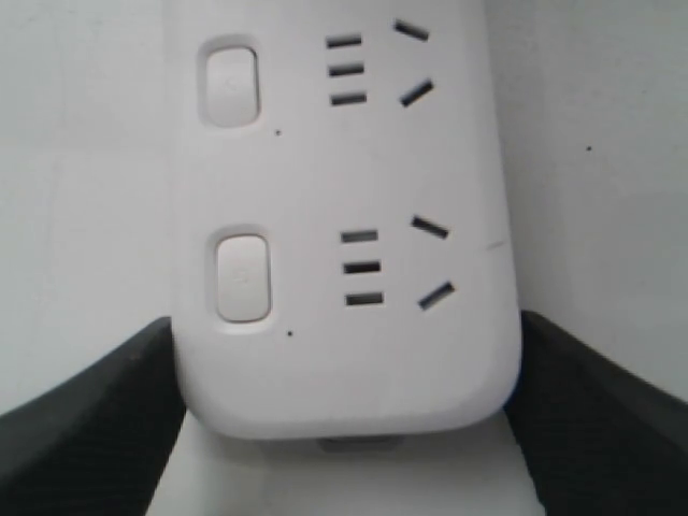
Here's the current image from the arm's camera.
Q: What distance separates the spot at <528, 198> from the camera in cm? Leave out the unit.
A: 13.2
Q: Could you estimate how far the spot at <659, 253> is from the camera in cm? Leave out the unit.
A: 12.7
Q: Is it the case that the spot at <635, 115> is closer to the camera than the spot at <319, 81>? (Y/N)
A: N.
